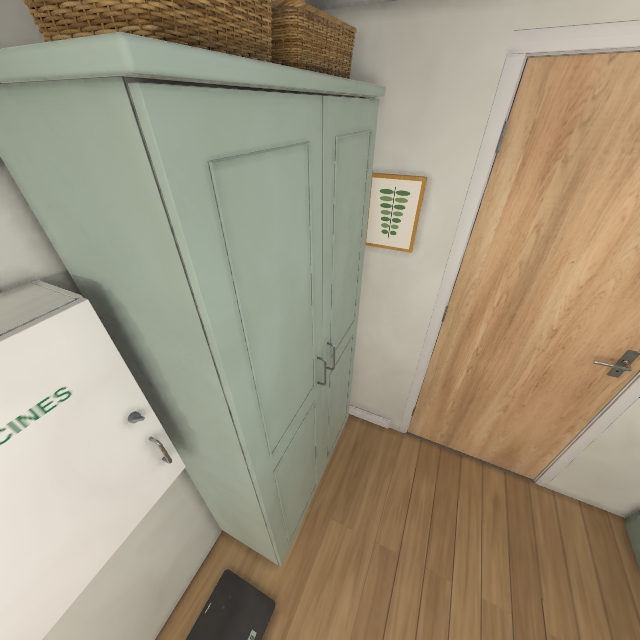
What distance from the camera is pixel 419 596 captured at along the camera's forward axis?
135.6 cm

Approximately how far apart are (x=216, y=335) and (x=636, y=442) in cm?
195.6

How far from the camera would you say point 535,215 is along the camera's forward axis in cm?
104.6

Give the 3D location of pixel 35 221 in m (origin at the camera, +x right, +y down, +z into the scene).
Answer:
(-0.548, -0.190, 0.546)

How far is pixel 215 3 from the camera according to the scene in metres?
0.434

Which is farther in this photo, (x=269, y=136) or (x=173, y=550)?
(x=173, y=550)

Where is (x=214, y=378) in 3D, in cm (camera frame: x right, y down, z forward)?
(-21.8, 12.1, 58.6)

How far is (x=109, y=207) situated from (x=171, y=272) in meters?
0.126

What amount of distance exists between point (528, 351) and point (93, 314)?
1.629 metres

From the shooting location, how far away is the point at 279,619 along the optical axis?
4.254 ft

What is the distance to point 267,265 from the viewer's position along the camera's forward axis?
0.603 m

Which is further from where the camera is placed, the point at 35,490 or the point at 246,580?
the point at 246,580

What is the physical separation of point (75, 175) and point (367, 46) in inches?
41.52

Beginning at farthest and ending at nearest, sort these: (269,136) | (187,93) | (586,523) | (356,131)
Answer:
(586,523)
(356,131)
(269,136)
(187,93)

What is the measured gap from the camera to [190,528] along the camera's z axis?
1.283 metres

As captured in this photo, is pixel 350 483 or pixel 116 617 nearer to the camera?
pixel 116 617

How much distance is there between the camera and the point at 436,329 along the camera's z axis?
146.5 centimetres

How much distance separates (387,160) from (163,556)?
1.845 meters

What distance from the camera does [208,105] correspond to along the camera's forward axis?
14.89 inches

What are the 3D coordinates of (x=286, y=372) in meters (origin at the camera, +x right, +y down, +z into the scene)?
(-0.099, 0.155, 0.838)

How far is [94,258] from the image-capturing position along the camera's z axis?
1.725 ft

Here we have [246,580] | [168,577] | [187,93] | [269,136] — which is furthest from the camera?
[246,580]

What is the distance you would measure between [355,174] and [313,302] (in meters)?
0.455
